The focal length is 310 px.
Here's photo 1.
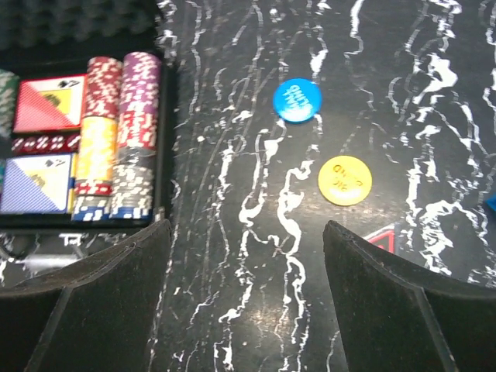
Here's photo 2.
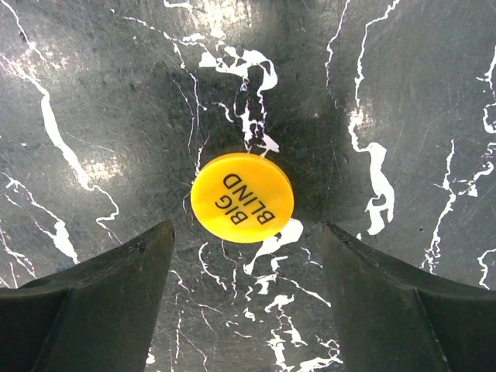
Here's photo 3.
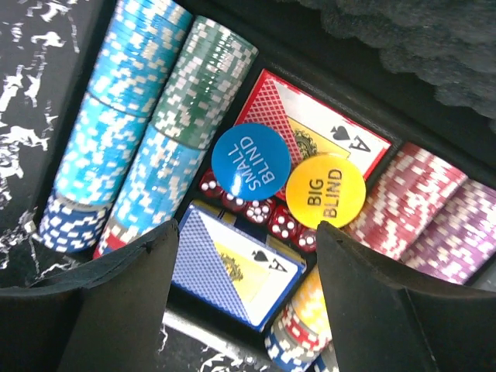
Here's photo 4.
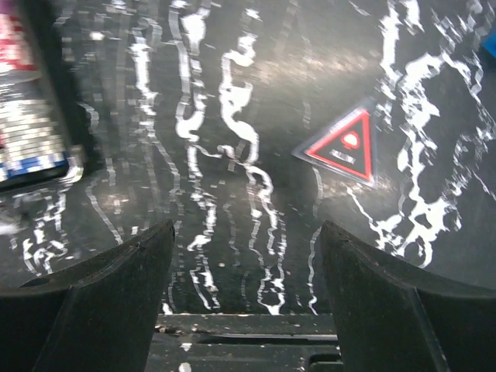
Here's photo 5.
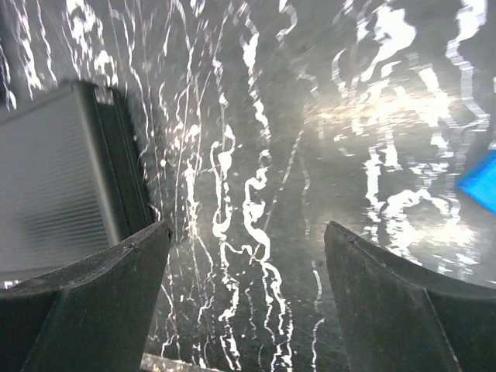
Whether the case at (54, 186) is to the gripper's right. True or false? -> False
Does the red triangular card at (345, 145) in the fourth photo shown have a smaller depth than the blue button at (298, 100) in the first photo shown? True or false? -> True
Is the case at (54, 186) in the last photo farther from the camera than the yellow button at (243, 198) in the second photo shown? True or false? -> True
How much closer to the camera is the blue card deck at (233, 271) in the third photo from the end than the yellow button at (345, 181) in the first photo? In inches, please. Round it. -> 3 in
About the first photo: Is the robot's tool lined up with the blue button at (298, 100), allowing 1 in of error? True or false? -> False
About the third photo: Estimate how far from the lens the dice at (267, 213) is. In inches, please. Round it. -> About 8 in
